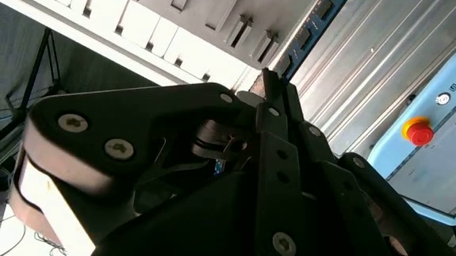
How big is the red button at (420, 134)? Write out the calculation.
True size ≈ 3.0 cm
Edge pixels: (411, 125), (429, 142)
Apparent size = √((429 - 411)² + (142 - 125)²) = 25 px
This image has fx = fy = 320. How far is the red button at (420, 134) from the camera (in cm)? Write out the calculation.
Depth = focal length × true size / apparent size = 320 × 3.0 / 25 = 38.4 cm
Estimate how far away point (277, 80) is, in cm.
16.2
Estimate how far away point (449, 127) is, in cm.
41.0
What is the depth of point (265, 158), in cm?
9.2
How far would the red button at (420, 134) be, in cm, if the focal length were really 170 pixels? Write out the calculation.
Depth = focal length × true size / apparent size = 170 × 3.0 / 25 = 20.4 cm
